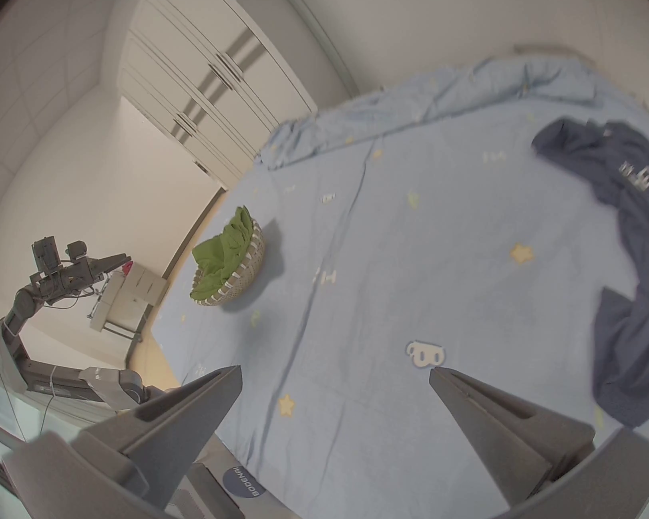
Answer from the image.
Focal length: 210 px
Prompt: For this image, determine the depth of the surface at (x=168, y=256).
Response: 276.5 centimeters

Prompt: For this image, determine the depth of the surface at (x=325, y=298).
Response: 37.2 centimeters

Prompt: For this image, determine the depth of the surface at (x=189, y=174).
Response: 279.4 centimeters

Prompt: For this image, determine the depth of the surface at (x=339, y=347).
Response: 30.5 centimeters

Prompt: For this image, determine the depth of the surface at (x=250, y=97).
Response: 115.2 centimeters

